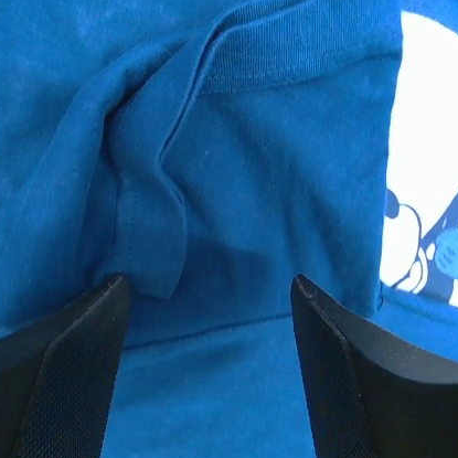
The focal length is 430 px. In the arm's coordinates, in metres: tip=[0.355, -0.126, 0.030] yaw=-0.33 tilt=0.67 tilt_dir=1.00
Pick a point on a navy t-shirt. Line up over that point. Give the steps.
Navy t-shirt: at (192, 129)
Going straight down, the gripper lands at: (204, 280)
Error right in the picture ≈ -0.003 m
Error up in the picture ≈ 0.052 m
Picture right, in the arm's axes = (cos(yaw), sin(yaw)) = (cos(-0.33), sin(-0.33)) = (0.946, -0.324)
Picture up, in the arm's axes = (-sin(yaw), cos(yaw)) = (0.324, 0.946)
Move = error right × picture right + error up × picture up = -0.003 × (0.946, -0.324) + 0.052 × (0.324, 0.946) = (0.014, 0.050) m
Target = tip + move = (0.355, -0.126) + (0.014, 0.050) = (0.369, -0.076) m
Distance to move = √(0.014² + 0.050²) = 0.052 m
Lined up already (within 0.02 m)? 0.052 ≥ 0.02, so no
